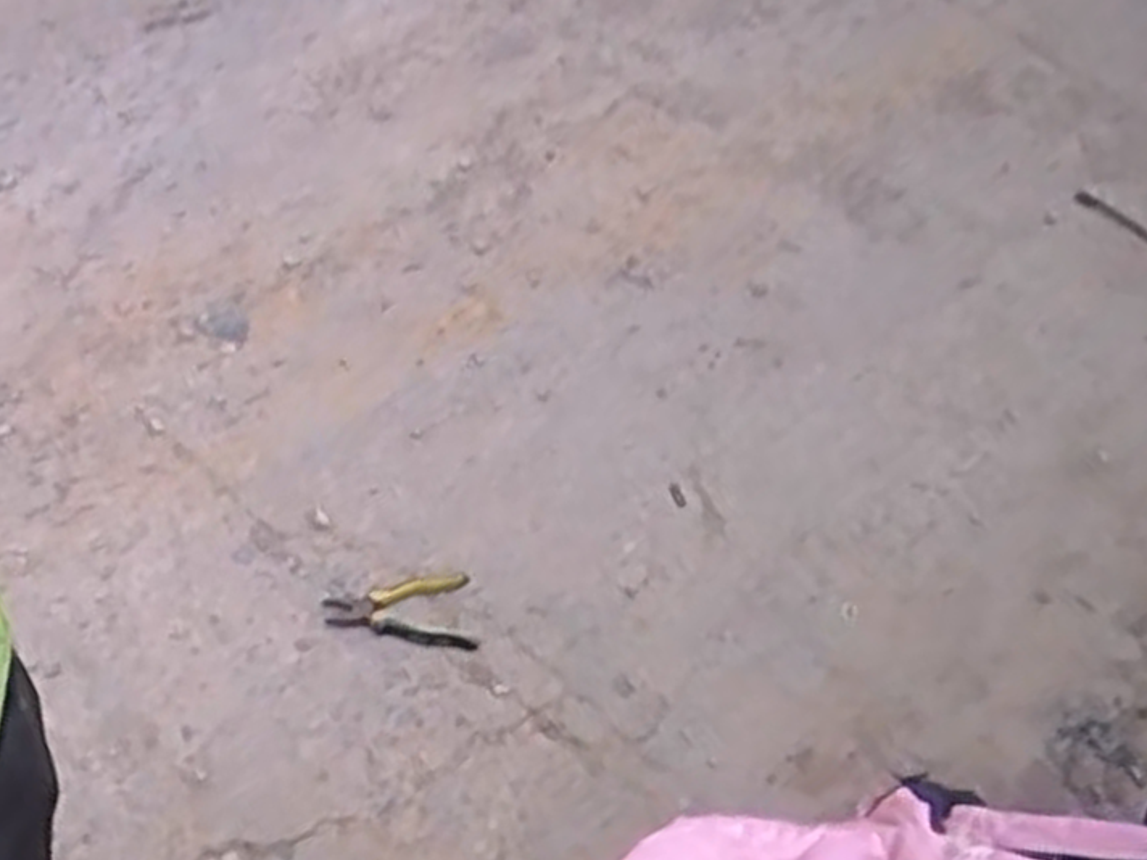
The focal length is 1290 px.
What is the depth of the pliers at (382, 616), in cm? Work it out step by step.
Opposite edges: (323, 598), (466, 587)
True span across the line of sight ≈ 17.4 cm
Span in the image = √((466 − 323)² + (598 − 587)²) = 143 px
Depth = focal length × true span / span in the image = 1290 × 17.4 / 143 = 157.0 cm
